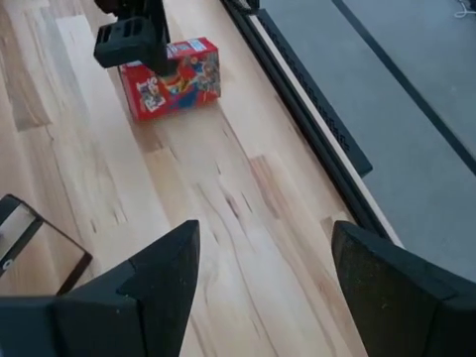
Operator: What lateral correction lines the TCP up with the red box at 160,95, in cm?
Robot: Just about 11.6 cm to the left.
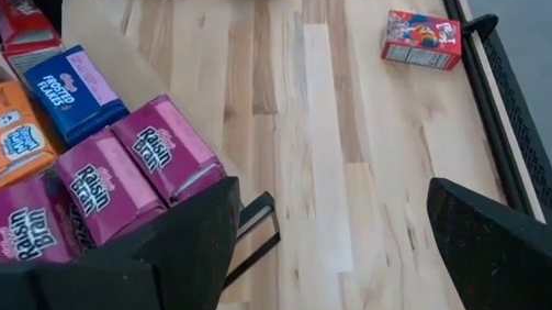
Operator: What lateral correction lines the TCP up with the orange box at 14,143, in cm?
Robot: Just about 19.2 cm to the left.
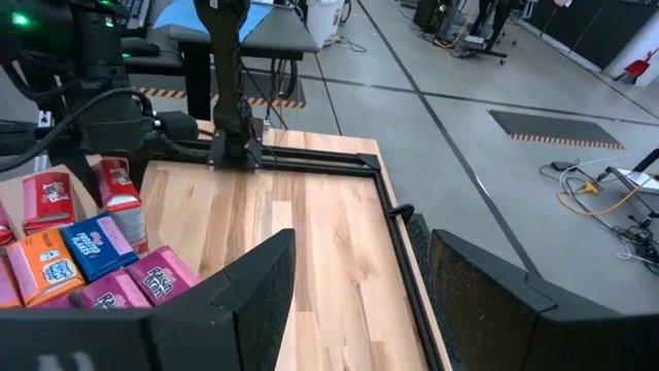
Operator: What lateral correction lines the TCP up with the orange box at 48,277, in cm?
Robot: Just about 25.7 cm to the left.
